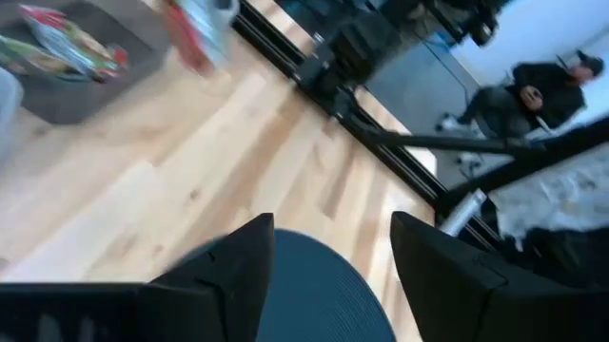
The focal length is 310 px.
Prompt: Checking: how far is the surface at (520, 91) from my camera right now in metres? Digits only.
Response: 2.686

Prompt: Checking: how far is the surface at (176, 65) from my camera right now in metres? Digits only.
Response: 0.448

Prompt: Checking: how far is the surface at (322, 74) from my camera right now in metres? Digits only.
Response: 0.585

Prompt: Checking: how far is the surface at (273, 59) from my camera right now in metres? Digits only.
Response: 0.584

